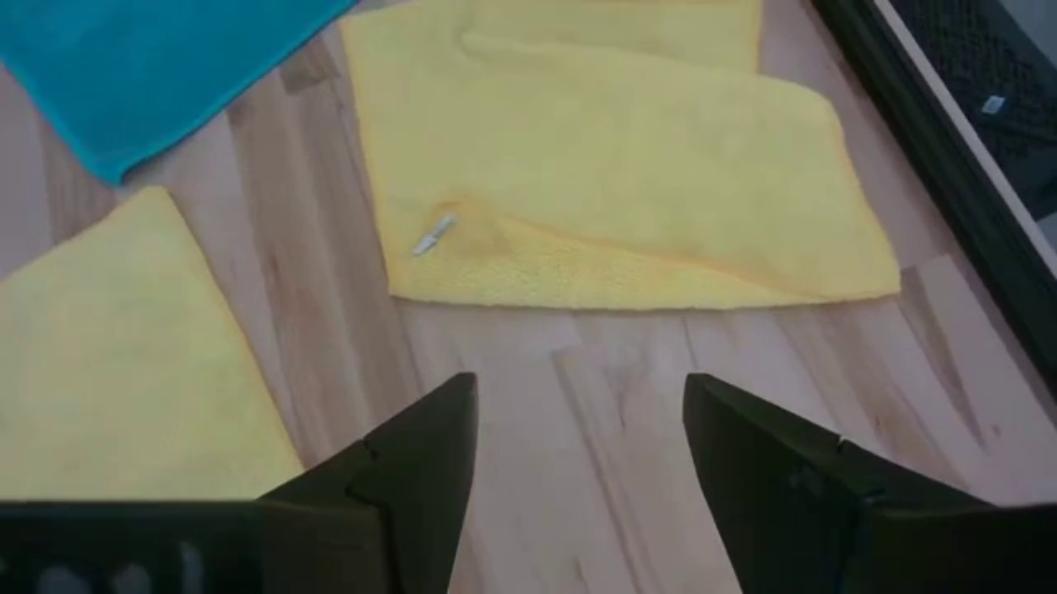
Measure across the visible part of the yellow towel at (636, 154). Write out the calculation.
Real size ≈ 30.4 cm
Edges: (365, 154), (844, 154)
Apparent size = 844 - 365 = 479 px
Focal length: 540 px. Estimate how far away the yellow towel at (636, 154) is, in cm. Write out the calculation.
Distance from the camera = focal length · real size / apparent size = 540 · 30.4 / 479 = 34.3 cm
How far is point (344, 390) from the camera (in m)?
0.317
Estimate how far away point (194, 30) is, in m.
0.388
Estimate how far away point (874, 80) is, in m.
0.330
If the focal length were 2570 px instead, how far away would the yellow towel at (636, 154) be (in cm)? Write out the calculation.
Distance from the camera = focal length · real size / apparent size = 2570 · 30.4 / 479 = 163.1 cm
